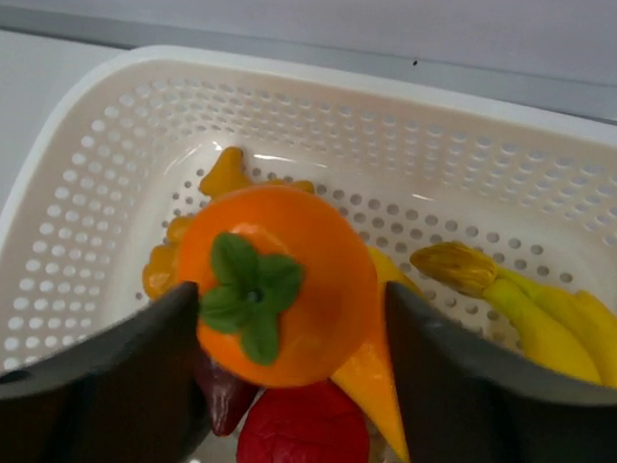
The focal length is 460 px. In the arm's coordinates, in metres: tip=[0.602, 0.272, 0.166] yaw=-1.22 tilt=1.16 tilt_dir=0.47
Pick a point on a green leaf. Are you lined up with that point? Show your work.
Green leaf: pixel (281, 273)
Going straight down, the gripper lands at: (291, 292)
Offset right in the image ~ -0.001 m
Offset up in the image ~ 0.006 m
Image right, in the arm's axes = (cos(yaw), sin(yaw)) = (cos(-1.22), sin(-1.22)) = (0.344, -0.939)
Image up, in the arm's axes = (-sin(yaw), cos(yaw)) = (0.939, 0.344)
Move = offset right * image right + offset up * image up = -0.001 * (0.344, -0.939) + 0.006 * (0.939, 0.344) = (0.005, 0.003) m
Target = tip + move = (0.602, 0.272) + (0.005, 0.003) = (0.607, 0.275) m
Distance to move = sqrt(0.005**2 + 0.003**2) = 0.006 m
Lined up (within 0.02 m)? 0.006 < 0.02, so yes
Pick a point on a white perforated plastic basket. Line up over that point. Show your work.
White perforated plastic basket: pixel (562, 197)
Going straight down, the gripper lands at: (291, 292)
Offset right in the image ~ 0.112 m
Offset up in the image ~ 0.056 m
Image right, in the arm's axes = (cos(yaw), sin(yaw)) = (cos(-1.22), sin(-1.22)) = (0.344, -0.939)
Image up, in the arm's axes = (-sin(yaw), cos(yaw)) = (0.939, 0.344)
Move = offset right * image right + offset up * image up = 0.112 * (0.344, -0.939) + 0.056 * (0.939, 0.344) = (0.091, -0.086) m
Target = tip + move = (0.602, 0.272) + (0.091, -0.086) = (0.693, 0.186) m
Distance to move = sqrt(0.091**2 + (-0.086)**2) = 0.125 m
Lined up before moving (within 0.02 m)? 0.125 >= 0.02, so no
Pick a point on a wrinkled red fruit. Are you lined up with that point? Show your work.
Wrinkled red fruit: pixel (304, 442)
Going straight down, the gripper lands at: (291, 292)
Offset right in the image ~ -0.016 m (measured in the arm's xy plane; from this camera angle, the point appears right of the landing spot)
Offset up in the image ~ -0.059 m
Image right, in the arm's axes = (cos(yaw), sin(yaw)) = (cos(-1.22), sin(-1.22)) = (0.344, -0.939)
Image up, in the arm's axes = (-sin(yaw), cos(yaw)) = (0.939, 0.344)
Move = offset right * image right + offset up * image up = -0.016 * (0.344, -0.939) + (-0.059) * (0.939, 0.344) = (-0.061, -0.005) m
Target = tip + move = (0.602, 0.272) + (-0.061, -0.005) = (0.541, 0.267) m
Distance to move = sqrt((-0.061)**2 + (-0.005)**2) = 0.061 m
Lined up (within 0.02 m)? 0.061 >= 0.02, so no
